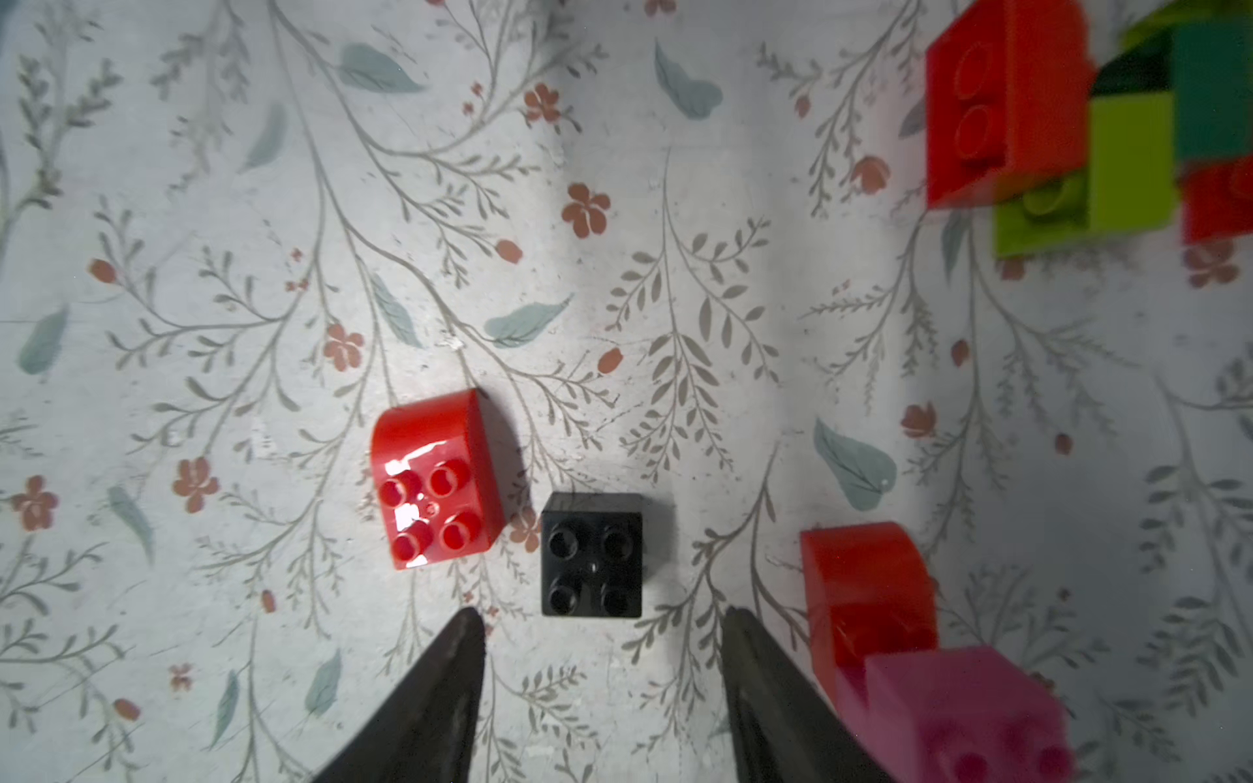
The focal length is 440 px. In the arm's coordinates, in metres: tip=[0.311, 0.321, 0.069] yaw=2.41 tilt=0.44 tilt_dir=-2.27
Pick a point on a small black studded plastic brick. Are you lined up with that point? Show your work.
Small black studded plastic brick: at (591, 554)
Where the gripper would land: (611, 559)
Gap right in the image: about -0.006 m
Gap up in the image: about 0.000 m
Image right, in the arm's axes = (cos(yaw), sin(yaw)) = (cos(2.41), sin(2.41)) = (-0.744, 0.668)
Image up, in the arm's axes = (-sin(yaw), cos(yaw)) = (-0.668, -0.744)
Move = gap right * image right + gap up * image up = -0.006 * (-0.744, 0.668) + 0.000 * (-0.668, -0.744) = (0.004, -0.004) m
Target = tip + move = (0.311, 0.321) + (0.004, -0.004) = (0.315, 0.317) m
Length of the move = sqrt(0.004^2 + (-0.004)^2) = 0.006 m
Lined up (within 0.02 m)? 0.006 < 0.02, so yes
